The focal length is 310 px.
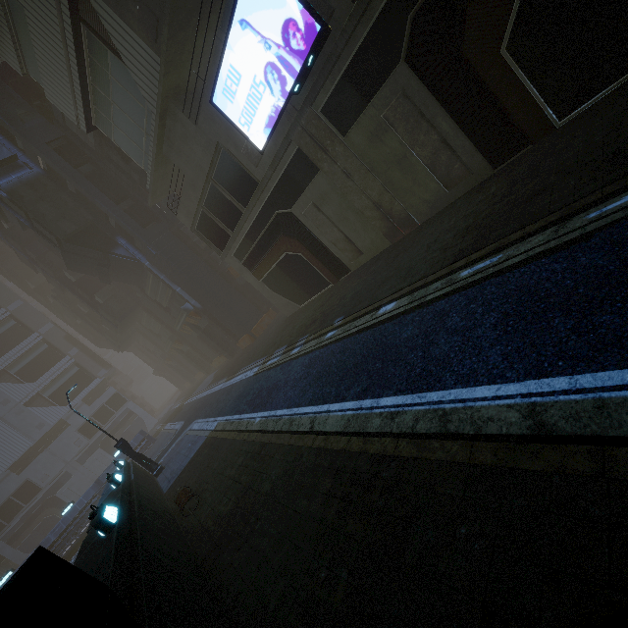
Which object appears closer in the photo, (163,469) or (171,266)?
(163,469)

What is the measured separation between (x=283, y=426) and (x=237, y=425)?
4.54m

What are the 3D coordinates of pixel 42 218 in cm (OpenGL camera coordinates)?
(-2197, 775, -2542)

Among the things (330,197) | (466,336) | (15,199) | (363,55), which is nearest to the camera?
(466,336)

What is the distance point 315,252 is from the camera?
16.9m

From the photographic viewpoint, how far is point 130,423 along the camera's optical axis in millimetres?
54625

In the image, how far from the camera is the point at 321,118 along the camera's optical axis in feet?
37.9

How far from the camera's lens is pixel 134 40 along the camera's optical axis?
43.9 feet

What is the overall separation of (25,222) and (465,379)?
35715 millimetres

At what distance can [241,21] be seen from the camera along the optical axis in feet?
34.4

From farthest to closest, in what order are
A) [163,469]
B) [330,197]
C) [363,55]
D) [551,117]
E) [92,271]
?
[92,271], [163,469], [330,197], [363,55], [551,117]

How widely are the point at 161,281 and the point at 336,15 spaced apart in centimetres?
2534

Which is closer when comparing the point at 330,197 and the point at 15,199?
the point at 330,197

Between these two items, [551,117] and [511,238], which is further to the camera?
[551,117]

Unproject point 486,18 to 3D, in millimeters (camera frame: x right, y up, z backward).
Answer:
(4280, 7353, -7805)

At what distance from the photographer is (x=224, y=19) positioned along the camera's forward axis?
35.7 ft

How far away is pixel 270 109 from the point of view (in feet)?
39.9

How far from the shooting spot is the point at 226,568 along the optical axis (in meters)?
5.94

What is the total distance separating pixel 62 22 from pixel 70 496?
194ft

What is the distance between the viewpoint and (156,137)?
631 inches

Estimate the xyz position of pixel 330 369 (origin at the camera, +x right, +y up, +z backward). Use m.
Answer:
(0.47, -1.61, -9.09)

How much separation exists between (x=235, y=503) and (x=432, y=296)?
6835 millimetres

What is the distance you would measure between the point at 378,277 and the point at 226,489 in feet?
28.0
